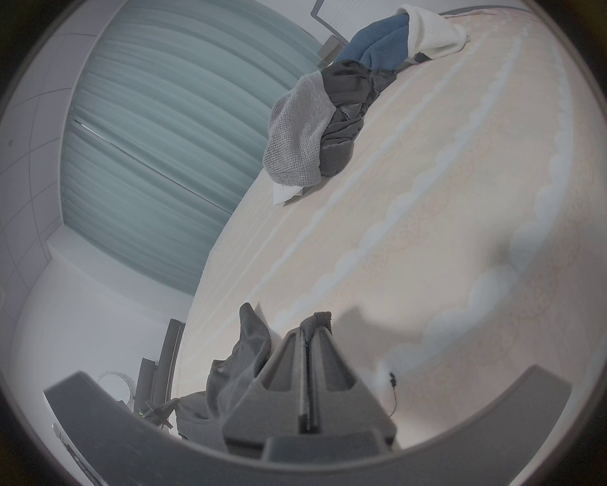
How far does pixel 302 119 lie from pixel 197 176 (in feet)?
4.943

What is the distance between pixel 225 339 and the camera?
0.808 feet

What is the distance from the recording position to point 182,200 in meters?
1.354

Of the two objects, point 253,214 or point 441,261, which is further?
point 253,214

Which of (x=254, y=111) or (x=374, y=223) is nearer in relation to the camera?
(x=374, y=223)

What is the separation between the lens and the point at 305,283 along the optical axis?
0.154 meters

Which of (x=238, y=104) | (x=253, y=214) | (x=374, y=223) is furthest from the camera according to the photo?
(x=238, y=104)

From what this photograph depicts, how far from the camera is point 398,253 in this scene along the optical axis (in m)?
0.095

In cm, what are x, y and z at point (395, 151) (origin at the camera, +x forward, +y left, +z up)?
(13.4, -9.0, 8.9)

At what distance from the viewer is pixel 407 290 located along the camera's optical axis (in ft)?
0.266

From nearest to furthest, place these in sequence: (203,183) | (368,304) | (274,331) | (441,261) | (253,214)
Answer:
(441,261)
(368,304)
(274,331)
(253,214)
(203,183)

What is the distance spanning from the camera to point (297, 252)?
7.43 inches

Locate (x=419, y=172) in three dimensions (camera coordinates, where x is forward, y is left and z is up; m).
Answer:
(0.104, -0.090, 0.054)

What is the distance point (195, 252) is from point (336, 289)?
2.081m

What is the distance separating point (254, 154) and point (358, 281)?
146.8 centimetres

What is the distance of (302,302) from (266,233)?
0.186 m

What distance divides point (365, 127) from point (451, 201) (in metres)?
0.188

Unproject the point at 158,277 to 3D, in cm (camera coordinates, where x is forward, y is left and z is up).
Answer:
(181.3, 203.0, -49.4)

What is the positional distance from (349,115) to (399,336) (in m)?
0.289

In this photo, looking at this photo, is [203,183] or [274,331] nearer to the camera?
[274,331]

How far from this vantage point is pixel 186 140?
106.0 centimetres

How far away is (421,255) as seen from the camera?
8.2 centimetres

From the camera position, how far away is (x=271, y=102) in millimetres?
1046
